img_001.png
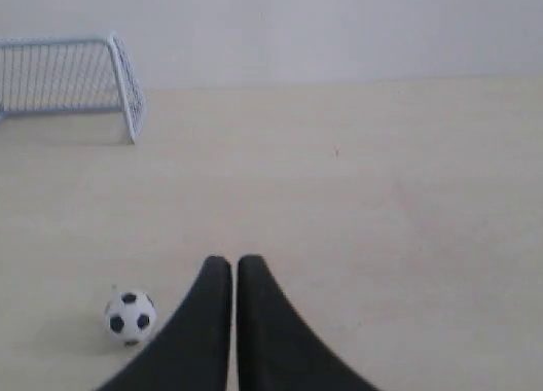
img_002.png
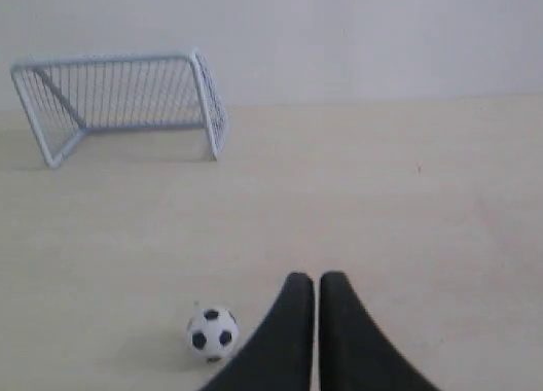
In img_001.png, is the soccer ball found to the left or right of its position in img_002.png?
left

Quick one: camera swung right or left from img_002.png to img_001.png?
right

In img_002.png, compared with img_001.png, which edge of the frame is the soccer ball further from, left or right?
left

